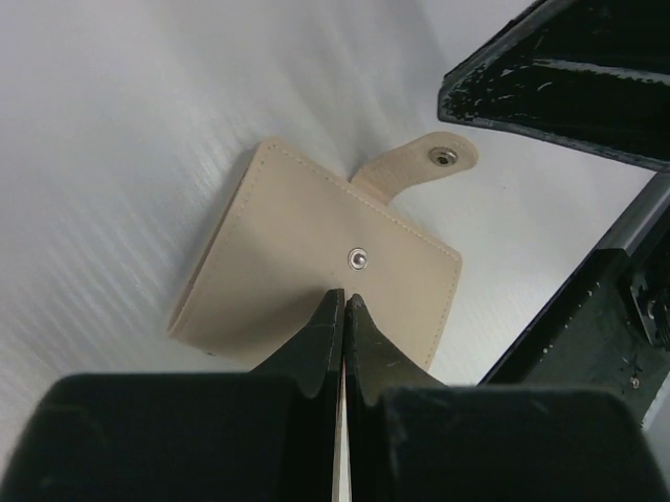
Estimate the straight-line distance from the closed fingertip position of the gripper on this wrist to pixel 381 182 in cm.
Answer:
5.4

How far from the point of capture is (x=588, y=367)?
0.26 metres

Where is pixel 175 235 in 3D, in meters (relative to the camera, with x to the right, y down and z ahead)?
(-0.057, -0.005, 0.140)

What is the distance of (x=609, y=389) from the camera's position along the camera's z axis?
27.1 cm

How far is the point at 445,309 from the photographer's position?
0.592 ft

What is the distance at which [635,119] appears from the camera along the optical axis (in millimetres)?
121

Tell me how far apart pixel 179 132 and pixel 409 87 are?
0.346 ft

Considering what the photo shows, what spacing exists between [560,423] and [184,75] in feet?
0.49

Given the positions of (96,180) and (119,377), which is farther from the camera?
(96,180)

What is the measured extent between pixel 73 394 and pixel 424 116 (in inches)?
7.36

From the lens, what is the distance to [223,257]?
13.2cm

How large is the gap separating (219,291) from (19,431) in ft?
0.23

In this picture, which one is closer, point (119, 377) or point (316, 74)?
point (119, 377)

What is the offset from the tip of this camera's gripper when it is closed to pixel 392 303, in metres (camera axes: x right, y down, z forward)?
(0.020, 0.002, 0.016)

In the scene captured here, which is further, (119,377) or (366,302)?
(366,302)

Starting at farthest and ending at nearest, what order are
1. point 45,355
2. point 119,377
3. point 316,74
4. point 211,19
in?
1. point 316,74
2. point 211,19
3. point 45,355
4. point 119,377

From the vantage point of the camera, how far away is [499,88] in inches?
5.24

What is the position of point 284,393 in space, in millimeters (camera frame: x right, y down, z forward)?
(-5, 12, 36)

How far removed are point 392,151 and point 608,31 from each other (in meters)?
0.08

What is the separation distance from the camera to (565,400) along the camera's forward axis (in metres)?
0.03

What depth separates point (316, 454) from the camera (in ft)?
0.18

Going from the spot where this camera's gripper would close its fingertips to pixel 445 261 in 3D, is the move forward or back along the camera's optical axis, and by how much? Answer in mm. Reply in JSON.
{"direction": "forward", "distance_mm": 29}

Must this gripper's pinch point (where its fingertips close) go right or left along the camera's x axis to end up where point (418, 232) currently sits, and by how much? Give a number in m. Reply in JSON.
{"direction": "right", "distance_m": 0.032}

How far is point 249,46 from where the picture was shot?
150 millimetres

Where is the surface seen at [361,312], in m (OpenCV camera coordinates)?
(0.006, 0.018, 0.121)

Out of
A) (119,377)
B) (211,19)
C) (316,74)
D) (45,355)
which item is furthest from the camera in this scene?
(316,74)

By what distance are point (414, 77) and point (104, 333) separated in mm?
164
